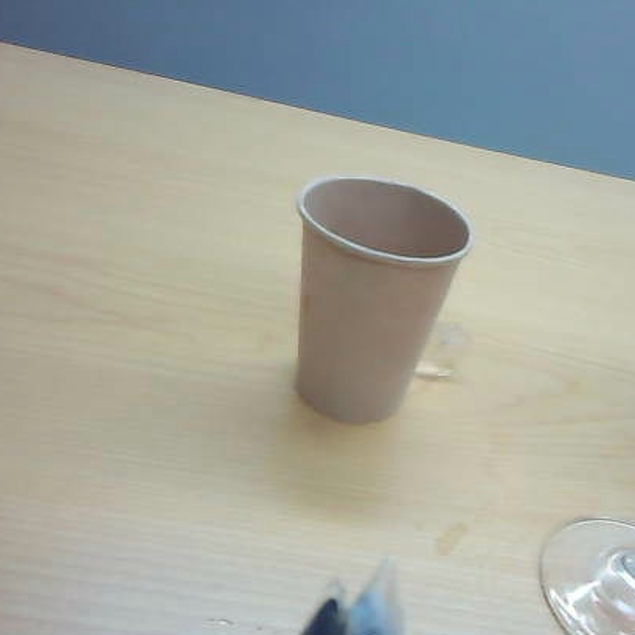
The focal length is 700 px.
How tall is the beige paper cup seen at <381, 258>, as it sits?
Its top is 93 mm up.
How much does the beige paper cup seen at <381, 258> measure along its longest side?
108 mm end to end.
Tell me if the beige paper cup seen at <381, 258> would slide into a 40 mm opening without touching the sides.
No.
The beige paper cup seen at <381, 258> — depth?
Roughly 261 mm from the viewpoint.
